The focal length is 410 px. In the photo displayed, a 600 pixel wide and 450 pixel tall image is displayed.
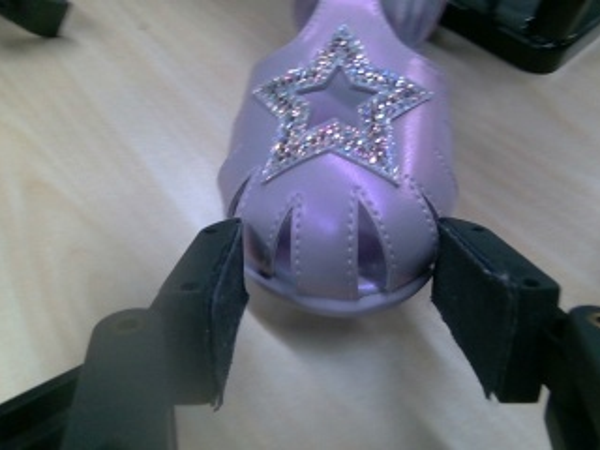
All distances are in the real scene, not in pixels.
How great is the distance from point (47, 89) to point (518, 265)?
0.650ft

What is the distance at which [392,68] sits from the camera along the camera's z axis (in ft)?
0.32

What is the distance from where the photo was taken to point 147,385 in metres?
0.06

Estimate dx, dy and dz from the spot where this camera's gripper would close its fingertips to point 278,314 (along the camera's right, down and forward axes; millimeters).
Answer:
(-16, 21, 13)

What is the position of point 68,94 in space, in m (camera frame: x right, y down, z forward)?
(-0.102, -0.057, 0.179)

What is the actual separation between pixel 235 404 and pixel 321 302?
0.04 meters

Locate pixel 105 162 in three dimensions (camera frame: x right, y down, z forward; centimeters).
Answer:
(-7.5, -2.4, 15.8)

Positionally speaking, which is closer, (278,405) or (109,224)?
(278,405)

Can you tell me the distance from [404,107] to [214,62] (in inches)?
4.85

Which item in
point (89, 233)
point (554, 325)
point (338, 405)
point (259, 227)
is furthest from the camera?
point (89, 233)

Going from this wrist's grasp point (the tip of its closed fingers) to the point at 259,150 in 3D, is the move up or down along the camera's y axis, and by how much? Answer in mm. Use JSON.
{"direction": "up", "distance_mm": 24}

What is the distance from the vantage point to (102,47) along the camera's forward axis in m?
0.20

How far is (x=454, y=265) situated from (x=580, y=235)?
0.270 ft

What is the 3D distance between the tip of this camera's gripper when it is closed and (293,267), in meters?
0.03

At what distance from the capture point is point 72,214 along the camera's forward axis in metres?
0.15

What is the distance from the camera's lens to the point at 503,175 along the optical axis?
150 millimetres

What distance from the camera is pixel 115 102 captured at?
17.6cm

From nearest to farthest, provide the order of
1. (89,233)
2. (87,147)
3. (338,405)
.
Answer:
(338,405)
(89,233)
(87,147)

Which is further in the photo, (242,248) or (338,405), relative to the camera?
(338,405)

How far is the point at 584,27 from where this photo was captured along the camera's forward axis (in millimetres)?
174

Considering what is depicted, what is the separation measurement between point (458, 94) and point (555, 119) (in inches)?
1.56

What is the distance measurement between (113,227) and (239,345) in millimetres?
63

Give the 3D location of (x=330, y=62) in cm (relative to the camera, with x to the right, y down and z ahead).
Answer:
(0.8, -3.9, 9.8)

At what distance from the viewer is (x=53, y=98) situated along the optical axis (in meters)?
0.18

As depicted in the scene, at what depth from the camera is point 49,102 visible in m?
0.18

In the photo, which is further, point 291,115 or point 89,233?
point 89,233

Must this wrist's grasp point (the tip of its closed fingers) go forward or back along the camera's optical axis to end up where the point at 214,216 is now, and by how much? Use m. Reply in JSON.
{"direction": "forward", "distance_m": 0.032}
